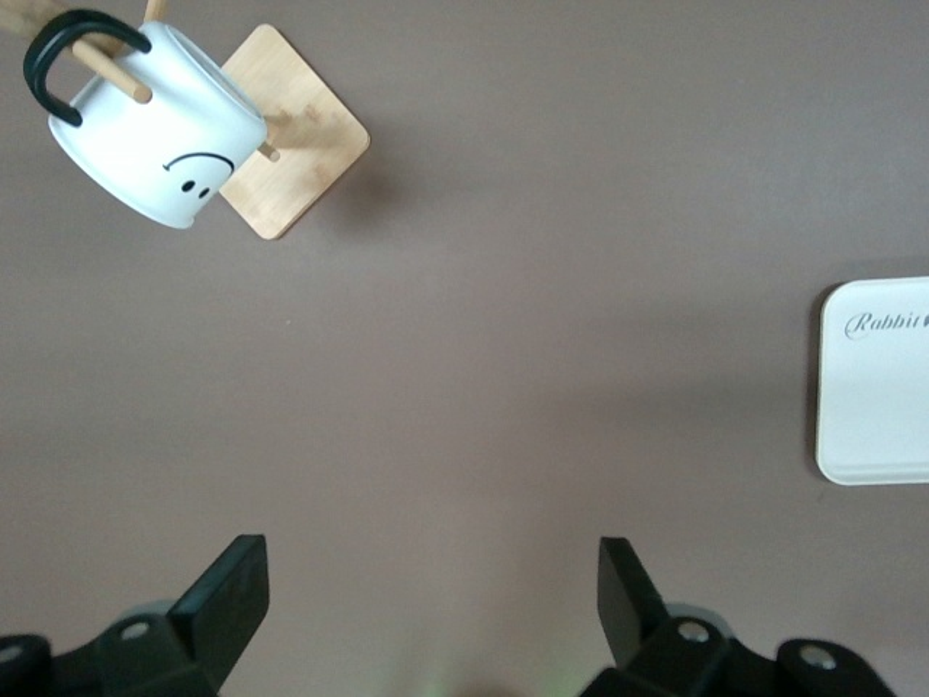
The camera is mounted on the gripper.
For the fingers to point straight at the white ceramic cup, how much horizontal and vertical travel is needed in centimetres?
16 cm left; 16 cm up

What advance is still needed to bring the fingertips level with the white ceramic cup in centimetres?
16 cm

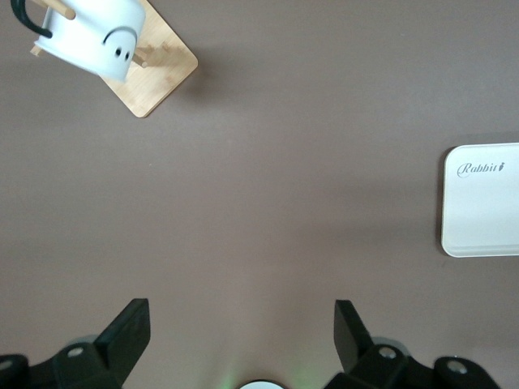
For the fingers to point straight at the white ceramic cup near [98, 40], how much horizontal and vertical travel is needed in centimetres?
15 cm left; 20 cm up

What advance is still needed to bring the fingertips level with the white ceramic cup near [98, 40] in centimetres?
16 cm

